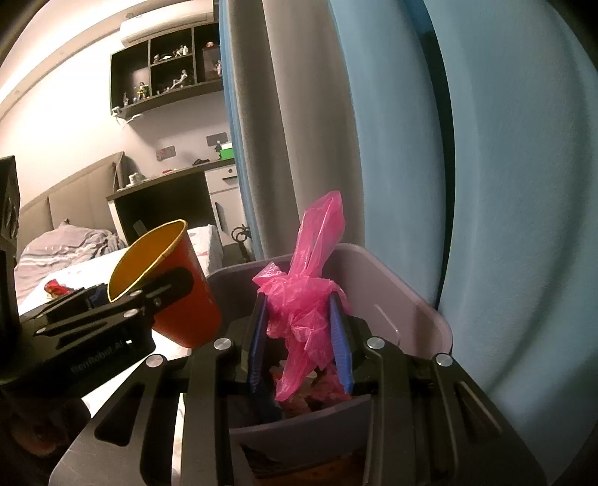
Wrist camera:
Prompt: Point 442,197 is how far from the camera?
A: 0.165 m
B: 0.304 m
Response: A

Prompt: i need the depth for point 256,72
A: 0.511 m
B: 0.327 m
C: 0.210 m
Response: B

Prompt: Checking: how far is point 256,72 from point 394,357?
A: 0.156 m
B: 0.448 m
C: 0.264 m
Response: B

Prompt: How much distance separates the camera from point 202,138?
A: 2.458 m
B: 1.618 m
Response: B

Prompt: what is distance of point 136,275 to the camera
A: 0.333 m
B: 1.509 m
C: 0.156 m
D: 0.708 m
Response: C

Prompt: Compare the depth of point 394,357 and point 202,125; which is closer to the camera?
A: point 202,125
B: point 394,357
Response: B

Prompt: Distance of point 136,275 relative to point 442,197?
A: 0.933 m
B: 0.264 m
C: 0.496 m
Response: B

